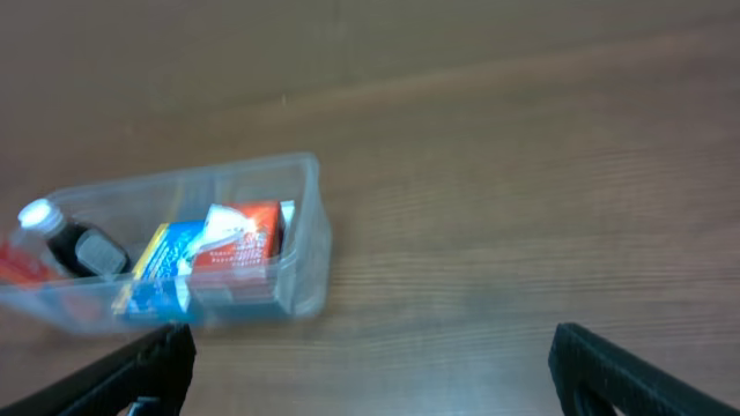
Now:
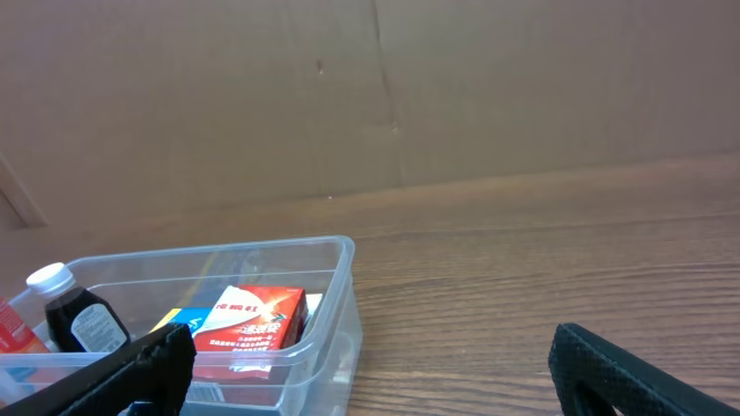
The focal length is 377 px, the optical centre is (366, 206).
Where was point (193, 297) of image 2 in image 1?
[178, 212]
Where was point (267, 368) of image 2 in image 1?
[263, 275]
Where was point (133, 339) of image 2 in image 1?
[130, 256]
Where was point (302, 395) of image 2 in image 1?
[291, 284]
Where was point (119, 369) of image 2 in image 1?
on the gripper
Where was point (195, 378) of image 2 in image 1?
[205, 285]
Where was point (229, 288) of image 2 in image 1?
[212, 206]
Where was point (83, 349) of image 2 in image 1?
[93, 273]
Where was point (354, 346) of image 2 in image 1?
[326, 241]
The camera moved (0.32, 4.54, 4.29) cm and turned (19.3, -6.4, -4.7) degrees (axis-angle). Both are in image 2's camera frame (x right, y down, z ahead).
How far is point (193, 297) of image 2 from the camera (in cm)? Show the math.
Same point in image 1: (178, 212)
Lens distortion: small
Corrected for the turn = (178, 212) rotated by (-19.3, 6.4, 4.7) degrees = (214, 327)
Shift in y = 327 − 297 = 30 px
Pixels from centre = 327 − 206 = 121 px
Depth = (focal length × move down − pixels from centre × move ahead) / shift = (377 × 4.54 − 121 × 4.29) / 30 = (1711.58 − 519.09) / 30 = 1192.49 / 30 = 39.7 cm
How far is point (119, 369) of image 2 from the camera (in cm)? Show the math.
Same point in image 1: it moves with the camera, so can't triangulate
Depth by eye ≈ 6.9 cm
